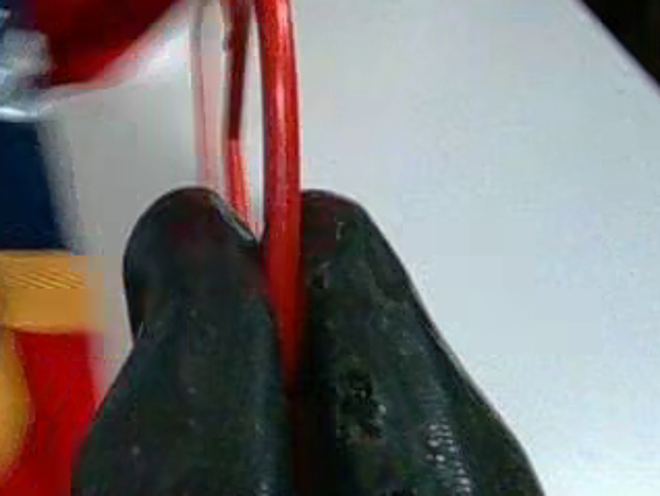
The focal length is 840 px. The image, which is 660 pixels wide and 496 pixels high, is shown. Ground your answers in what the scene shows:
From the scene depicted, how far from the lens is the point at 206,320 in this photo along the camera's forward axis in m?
0.067

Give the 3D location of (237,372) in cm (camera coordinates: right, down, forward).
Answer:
(-0.7, 0.9, 6.3)

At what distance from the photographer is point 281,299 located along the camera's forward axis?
0.074m

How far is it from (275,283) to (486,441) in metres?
0.022

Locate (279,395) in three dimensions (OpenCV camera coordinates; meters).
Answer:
(-0.004, 0.011, 0.065)

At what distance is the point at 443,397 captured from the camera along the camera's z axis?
0.065 m

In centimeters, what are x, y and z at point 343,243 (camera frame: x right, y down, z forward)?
(0.1, -0.1, 7.9)

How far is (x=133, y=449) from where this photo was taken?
0.194 feet

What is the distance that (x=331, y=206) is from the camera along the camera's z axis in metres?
0.084

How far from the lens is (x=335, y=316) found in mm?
71

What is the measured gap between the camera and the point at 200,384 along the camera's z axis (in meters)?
0.062

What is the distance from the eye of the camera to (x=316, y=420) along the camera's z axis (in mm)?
66

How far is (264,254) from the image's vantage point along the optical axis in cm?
7.8
